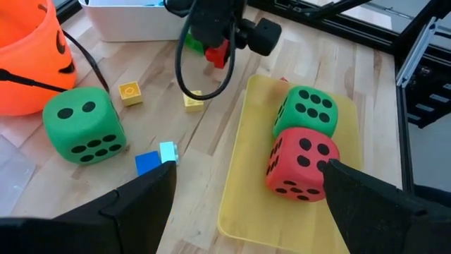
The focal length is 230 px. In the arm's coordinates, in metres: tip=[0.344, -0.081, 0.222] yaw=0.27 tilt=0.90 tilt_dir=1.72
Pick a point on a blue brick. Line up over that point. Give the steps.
Blue brick: pixel (148, 161)
Where the gripper would land: (210, 231)
Offset right in the image: about -0.092 m
Offset up in the image: about 0.086 m
Image right, in the arm's axes = (cos(yaw), sin(yaw)) = (cos(0.27), sin(0.27)) = (0.964, 0.267)
Image up, in the arm's axes = (-sin(yaw), cos(yaw)) = (-0.267, 0.964)
Move = offset right * image right + offset up * image up = -0.092 * (0.964, 0.267) + 0.086 * (-0.267, 0.964) = (-0.112, 0.058) m
Goal = tip + move = (0.344, -0.081) + (-0.112, 0.058) = (0.232, -0.023) m
Distance to move = sqrt((-0.112)^2 + 0.058^2) = 0.126 m
Already lined up (within 0.02 m)? 0.126 >= 0.02, so no
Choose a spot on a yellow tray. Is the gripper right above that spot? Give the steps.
Yellow tray: pixel (268, 219)
Where the gripper would land: (210, 231)
Offset right in the image: about 0.085 m
Offset up in the image: about 0.017 m
Image right, in the arm's axes = (cos(yaw), sin(yaw)) = (cos(0.27), sin(0.27)) = (0.964, 0.267)
Image up, in the arm's axes = (-sin(yaw), cos(yaw)) = (-0.267, 0.964)
Move = offset right * image right + offset up * image up = 0.085 * (0.964, 0.267) + 0.017 * (-0.267, 0.964) = (0.077, 0.039) m
Goal = tip + move = (0.344, -0.081) + (0.077, 0.039) = (0.421, -0.042) m
Distance to move = sqrt(0.077^2 + 0.039^2) = 0.086 m
Lined up (within 0.02 m)? 0.086 >= 0.02, so no
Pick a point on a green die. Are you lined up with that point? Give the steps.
Green die: pixel (80, 118)
Where the gripper would land: (210, 231)
Offset right in the image: about -0.173 m
Offset up in the image: about 0.117 m
Image right, in the arm's axes = (cos(yaw), sin(yaw)) = (cos(0.27), sin(0.27)) = (0.964, 0.267)
Image up, in the arm's axes = (-sin(yaw), cos(yaw)) = (-0.267, 0.964)
Move = offset right * image right + offset up * image up = -0.173 * (0.964, 0.267) + 0.117 * (-0.267, 0.964) = (-0.198, 0.067) m
Goal = tip + move = (0.344, -0.081) + (-0.198, 0.067) = (0.146, -0.014) m
Distance to move = sqrt((-0.198)^2 + 0.067^2) = 0.209 m
Lined up (within 0.02 m)? 0.209 >= 0.02, so no
